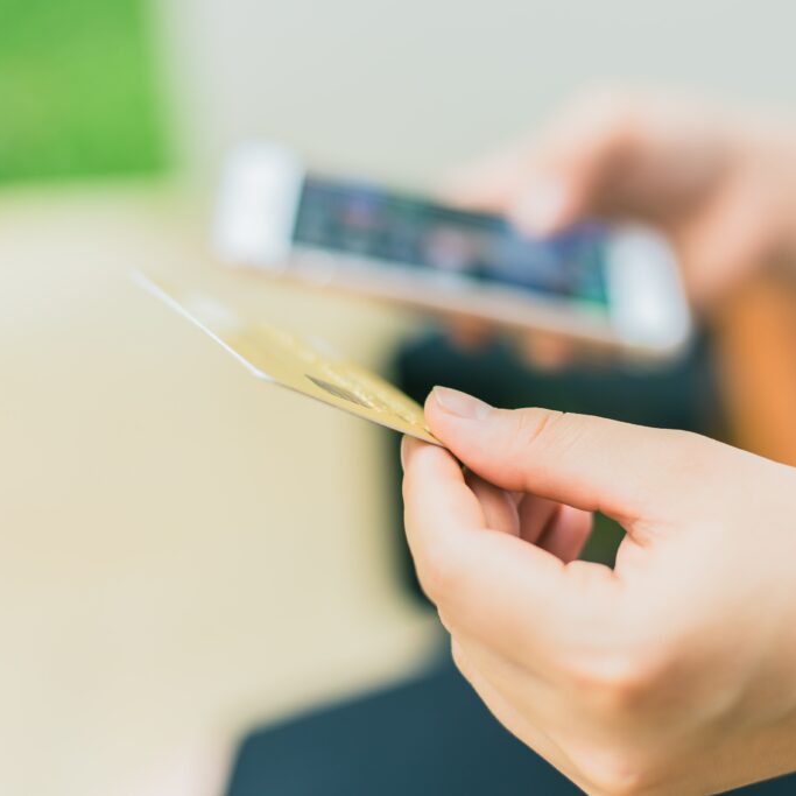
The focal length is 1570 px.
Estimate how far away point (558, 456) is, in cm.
30.1
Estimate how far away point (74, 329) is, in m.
0.612
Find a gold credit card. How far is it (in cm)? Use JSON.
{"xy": [297, 361], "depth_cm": 31.3}
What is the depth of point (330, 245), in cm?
45.8
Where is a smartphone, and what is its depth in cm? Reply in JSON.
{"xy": [448, 255], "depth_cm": 46.8}
